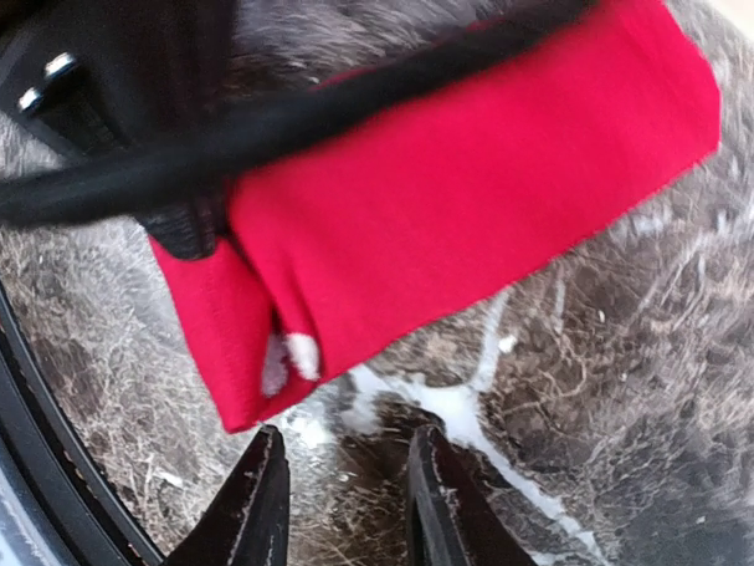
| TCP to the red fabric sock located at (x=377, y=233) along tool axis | 2.1in |
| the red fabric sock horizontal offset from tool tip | 0.3in right |
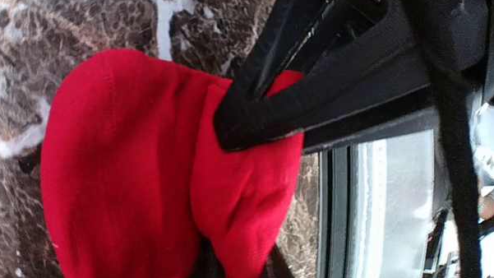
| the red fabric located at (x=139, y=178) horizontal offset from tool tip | 1.2in left |
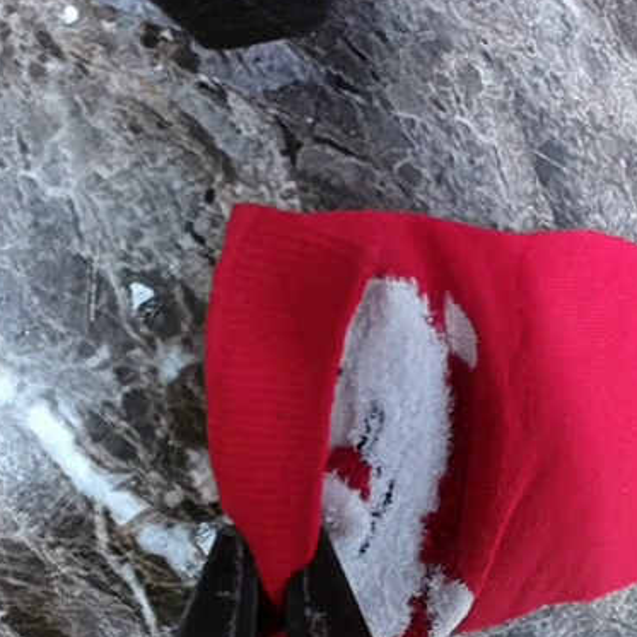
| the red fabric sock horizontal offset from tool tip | 1.8in right |
